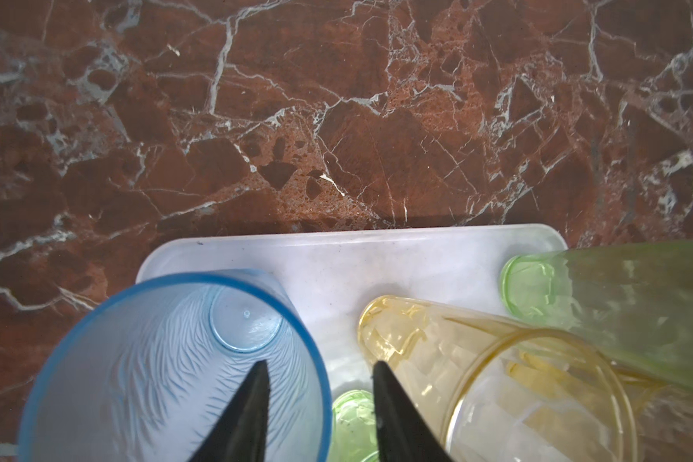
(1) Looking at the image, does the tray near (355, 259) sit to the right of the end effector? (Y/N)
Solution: Y
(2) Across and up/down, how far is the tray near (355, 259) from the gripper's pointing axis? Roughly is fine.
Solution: 3 cm right, 4 cm down
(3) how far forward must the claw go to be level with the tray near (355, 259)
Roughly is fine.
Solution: 13 cm
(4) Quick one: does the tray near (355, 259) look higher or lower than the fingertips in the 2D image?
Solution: higher
